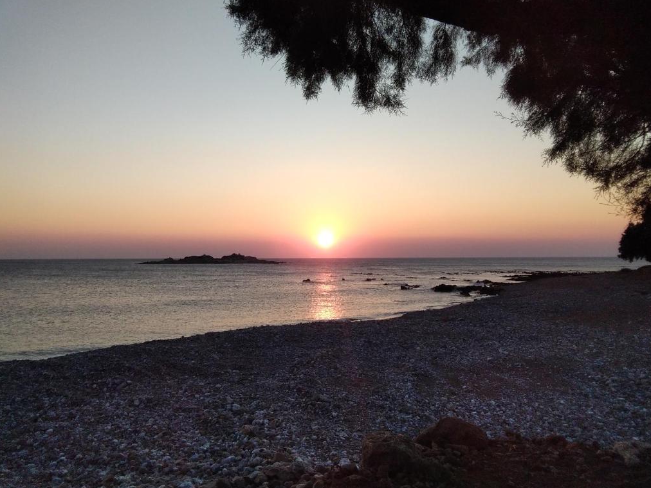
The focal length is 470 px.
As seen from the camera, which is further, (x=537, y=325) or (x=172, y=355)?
(x=537, y=325)

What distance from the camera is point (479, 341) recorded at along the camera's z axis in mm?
15209

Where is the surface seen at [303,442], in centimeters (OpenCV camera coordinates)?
(-34, 307, 726)

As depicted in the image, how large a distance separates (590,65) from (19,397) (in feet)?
39.3

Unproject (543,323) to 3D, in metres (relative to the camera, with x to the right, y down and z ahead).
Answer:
(8.77, 3.21, 18.94)

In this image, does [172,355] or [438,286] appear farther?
[438,286]

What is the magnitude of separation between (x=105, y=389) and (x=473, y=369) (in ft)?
28.7

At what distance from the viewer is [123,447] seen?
728 cm

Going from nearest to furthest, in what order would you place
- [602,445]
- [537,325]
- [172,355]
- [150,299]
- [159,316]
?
[602,445]
[172,355]
[537,325]
[159,316]
[150,299]

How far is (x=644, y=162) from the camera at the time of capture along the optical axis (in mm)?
5090

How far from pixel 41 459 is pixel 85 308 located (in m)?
32.1

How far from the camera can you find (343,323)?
2251 cm

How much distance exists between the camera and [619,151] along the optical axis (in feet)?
17.2

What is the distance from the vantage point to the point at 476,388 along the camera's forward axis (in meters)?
10.2

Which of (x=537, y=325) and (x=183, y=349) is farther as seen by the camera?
(x=537, y=325)

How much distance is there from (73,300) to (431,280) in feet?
177

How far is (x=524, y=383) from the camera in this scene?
10351 mm

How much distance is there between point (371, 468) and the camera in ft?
16.4

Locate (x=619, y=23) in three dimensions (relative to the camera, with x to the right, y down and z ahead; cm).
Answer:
(242, -181, 387)

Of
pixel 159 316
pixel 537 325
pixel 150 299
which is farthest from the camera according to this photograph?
pixel 150 299

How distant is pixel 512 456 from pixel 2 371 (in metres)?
13.1

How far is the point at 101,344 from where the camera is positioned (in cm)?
2071

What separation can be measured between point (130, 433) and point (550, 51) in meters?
8.12
